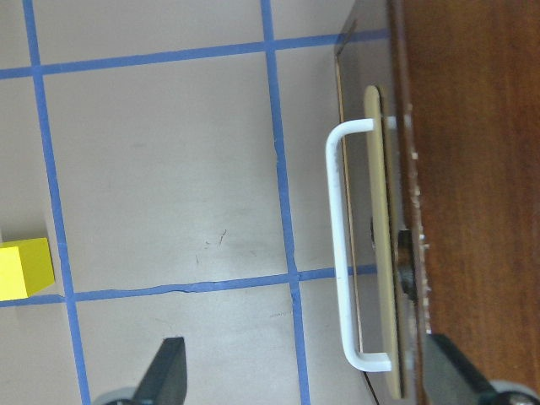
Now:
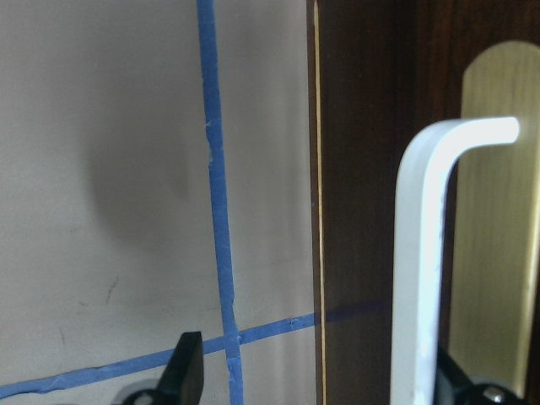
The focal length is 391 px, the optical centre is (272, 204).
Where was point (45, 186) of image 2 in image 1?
[191, 177]
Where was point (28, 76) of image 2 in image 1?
[184, 121]
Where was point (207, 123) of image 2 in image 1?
[274, 140]
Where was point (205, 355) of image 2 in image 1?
[276, 284]
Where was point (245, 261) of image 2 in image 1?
[300, 225]
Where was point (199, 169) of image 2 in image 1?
[271, 167]
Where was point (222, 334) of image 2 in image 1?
[287, 272]
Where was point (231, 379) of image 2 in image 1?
[293, 303]
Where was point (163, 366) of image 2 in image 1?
[251, 287]
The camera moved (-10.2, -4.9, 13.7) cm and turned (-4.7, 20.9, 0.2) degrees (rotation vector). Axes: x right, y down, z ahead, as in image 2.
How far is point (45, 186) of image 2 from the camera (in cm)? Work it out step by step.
In image 1: (191, 177)
Lens distortion: small
Without the rotation = (191, 177) rotated by (4.7, -20.9, -0.2) degrees = (20, 138)
Shift in y = 138 - 186 = -48 px
Pixels from centre = 138 - 204 = -66 px
Depth = (focal length * move down - pixels from centre * move ahead) / shift = (391 * (-4.9) - (-66) * 13.7) / (-48) = (-1915.9 - (-904.2)) / (-48) = -1011.7 / (-48) = 21.1 cm
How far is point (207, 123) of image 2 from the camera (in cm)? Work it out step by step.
In image 1: (274, 140)
Lens distortion: small
Without the rotation = (274, 140) rotated by (4.7, -20.9, -0.2) degrees = (123, 101)
Shift in x = 123 - 207 = -84 px
Pixels from centre = 123 - 272 = -149 px
Depth = (focal length * move right - pixels from centre * move ahead) / shift = (391 * (-10.2) - (-149) * 13.7) / (-84) = (-3988.2 - (-2041.3)) / (-84) = -1946.9 / (-84) = 23.2 cm
